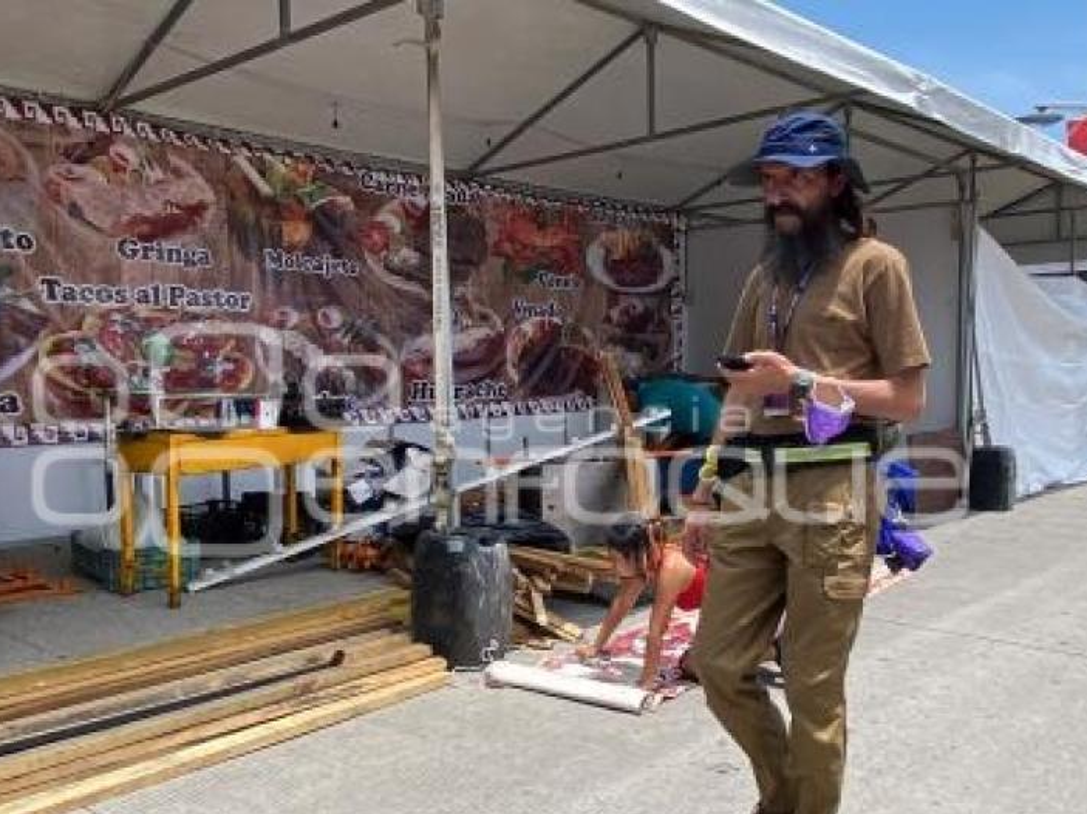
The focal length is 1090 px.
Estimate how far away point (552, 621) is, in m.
5.039
